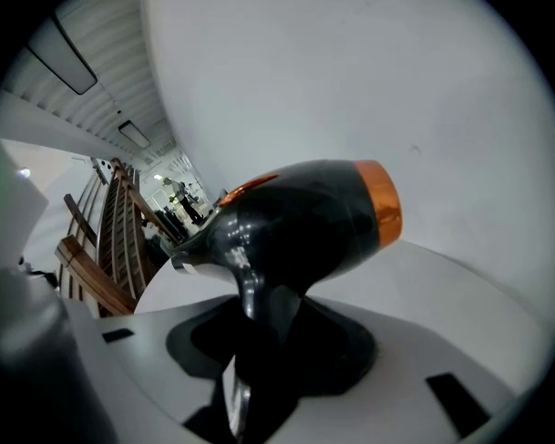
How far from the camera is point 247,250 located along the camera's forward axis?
0.245 ft

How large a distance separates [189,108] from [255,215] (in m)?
0.932

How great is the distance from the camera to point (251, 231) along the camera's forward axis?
0.237ft

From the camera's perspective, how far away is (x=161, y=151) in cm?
286.2

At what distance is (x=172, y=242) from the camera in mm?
2158

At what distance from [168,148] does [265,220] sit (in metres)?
4.664

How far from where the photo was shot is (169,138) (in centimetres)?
259.9

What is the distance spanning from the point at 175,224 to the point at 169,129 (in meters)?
2.415

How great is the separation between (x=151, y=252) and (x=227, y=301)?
2337mm

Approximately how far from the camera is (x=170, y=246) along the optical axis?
1949mm

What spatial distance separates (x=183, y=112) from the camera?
0.690 metres

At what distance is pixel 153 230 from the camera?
1.779 meters

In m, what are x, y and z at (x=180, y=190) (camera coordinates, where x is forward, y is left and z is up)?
(3.703, 3.002, 1.010)

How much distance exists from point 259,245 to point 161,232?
2.737 meters

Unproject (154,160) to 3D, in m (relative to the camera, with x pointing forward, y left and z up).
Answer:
(2.929, 3.486, 1.793)

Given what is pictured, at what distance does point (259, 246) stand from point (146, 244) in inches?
93.96

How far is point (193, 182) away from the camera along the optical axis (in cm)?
492.3

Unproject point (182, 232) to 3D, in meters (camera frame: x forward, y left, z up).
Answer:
(3.408, 2.672, -0.274)
